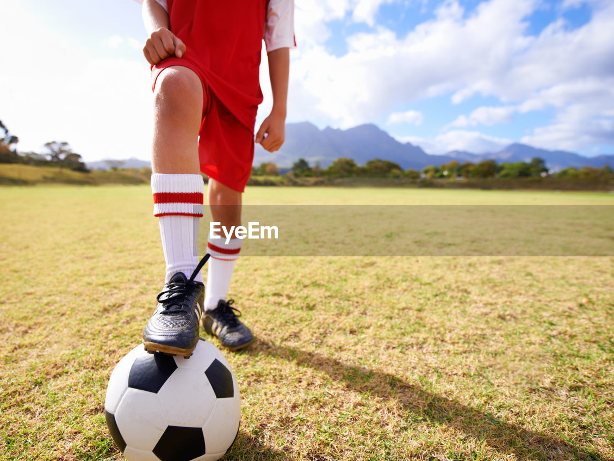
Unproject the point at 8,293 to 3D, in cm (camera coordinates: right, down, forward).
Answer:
(-237, 50, 233)

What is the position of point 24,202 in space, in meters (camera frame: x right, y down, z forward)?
(-10.56, -1.04, 10.98)

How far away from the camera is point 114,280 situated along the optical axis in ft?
8.67

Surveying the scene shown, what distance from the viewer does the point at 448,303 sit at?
7.78 feet

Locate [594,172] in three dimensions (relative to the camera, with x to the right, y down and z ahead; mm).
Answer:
(56791, -11517, 61847)

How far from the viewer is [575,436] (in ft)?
3.76

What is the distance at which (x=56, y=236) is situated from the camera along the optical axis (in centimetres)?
473

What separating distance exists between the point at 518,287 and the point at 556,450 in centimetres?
204

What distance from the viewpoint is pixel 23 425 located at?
1073 millimetres

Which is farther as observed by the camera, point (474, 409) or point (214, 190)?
point (214, 190)

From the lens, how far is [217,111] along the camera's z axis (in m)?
1.37

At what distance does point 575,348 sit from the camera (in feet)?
5.81

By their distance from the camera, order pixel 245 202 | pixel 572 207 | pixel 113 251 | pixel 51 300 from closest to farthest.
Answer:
pixel 51 300
pixel 113 251
pixel 245 202
pixel 572 207

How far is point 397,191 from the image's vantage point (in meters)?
29.4

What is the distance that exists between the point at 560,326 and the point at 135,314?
9.18ft

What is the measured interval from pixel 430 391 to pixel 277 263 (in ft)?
7.42

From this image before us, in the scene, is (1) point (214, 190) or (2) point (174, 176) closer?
(2) point (174, 176)

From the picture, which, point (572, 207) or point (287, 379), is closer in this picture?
point (287, 379)

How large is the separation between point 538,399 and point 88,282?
320cm

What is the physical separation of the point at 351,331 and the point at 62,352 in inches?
61.7

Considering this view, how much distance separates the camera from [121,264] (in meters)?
3.14

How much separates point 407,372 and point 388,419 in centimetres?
35

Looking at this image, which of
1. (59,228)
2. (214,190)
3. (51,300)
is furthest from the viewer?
(59,228)
